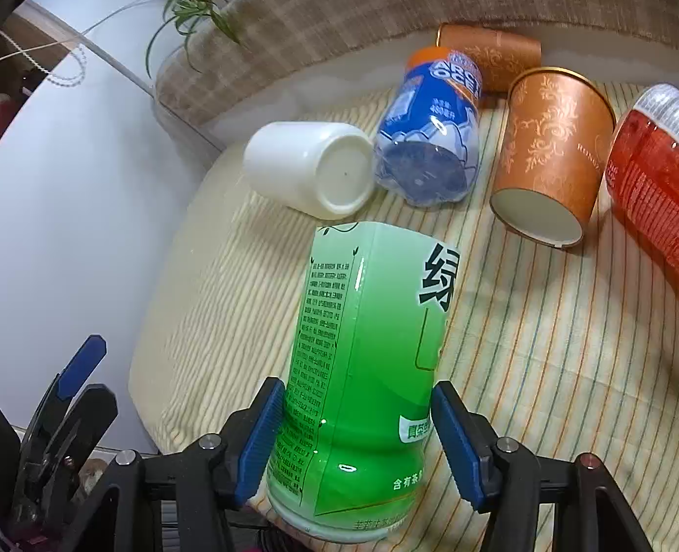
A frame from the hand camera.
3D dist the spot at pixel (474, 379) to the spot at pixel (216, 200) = 38.6 centimetres
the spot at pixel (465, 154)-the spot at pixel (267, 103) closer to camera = The spot at pixel (465, 154)
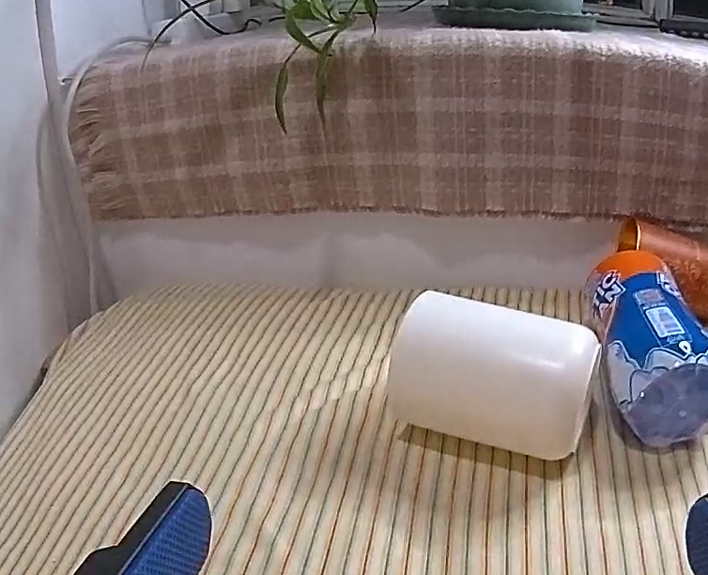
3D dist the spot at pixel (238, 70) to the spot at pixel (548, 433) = 32.5 centimetres
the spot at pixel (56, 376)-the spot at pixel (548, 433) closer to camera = The spot at pixel (548, 433)
